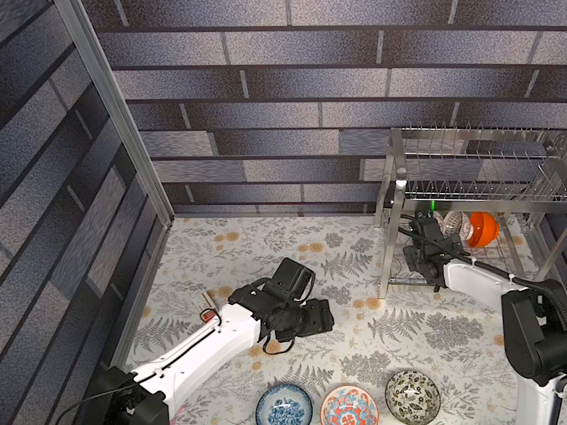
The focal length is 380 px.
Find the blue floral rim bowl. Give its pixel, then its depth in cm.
(284, 412), 83.9 cm
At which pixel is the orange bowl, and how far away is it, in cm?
(486, 226), 106.4 cm
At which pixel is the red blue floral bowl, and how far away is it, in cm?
(349, 416), 83.8 cm
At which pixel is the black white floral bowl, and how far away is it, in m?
(413, 398), 0.861 m
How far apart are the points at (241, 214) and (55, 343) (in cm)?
63.9
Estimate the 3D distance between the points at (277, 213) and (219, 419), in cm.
65.8
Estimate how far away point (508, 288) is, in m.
0.59
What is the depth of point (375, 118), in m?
1.02
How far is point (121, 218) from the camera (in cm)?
101.6
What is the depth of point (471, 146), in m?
1.09
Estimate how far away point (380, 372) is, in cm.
91.4
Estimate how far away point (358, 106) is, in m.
1.00
